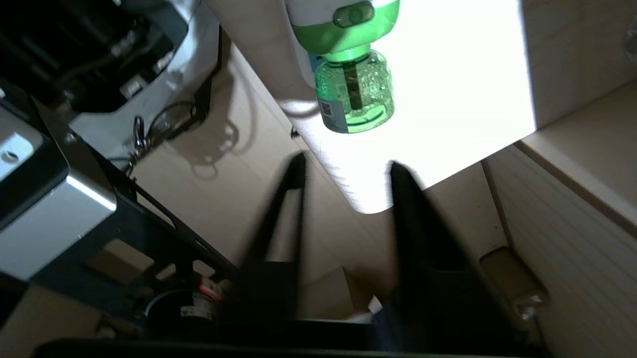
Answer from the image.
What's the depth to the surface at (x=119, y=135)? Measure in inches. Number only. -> 30.4
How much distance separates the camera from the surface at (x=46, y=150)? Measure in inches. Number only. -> 12.9
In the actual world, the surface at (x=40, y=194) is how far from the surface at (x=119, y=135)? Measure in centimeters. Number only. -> 51.1
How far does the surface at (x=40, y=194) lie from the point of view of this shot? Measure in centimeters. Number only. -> 32.1
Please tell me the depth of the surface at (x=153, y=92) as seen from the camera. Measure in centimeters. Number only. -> 74.7
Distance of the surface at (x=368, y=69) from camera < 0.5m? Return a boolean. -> True
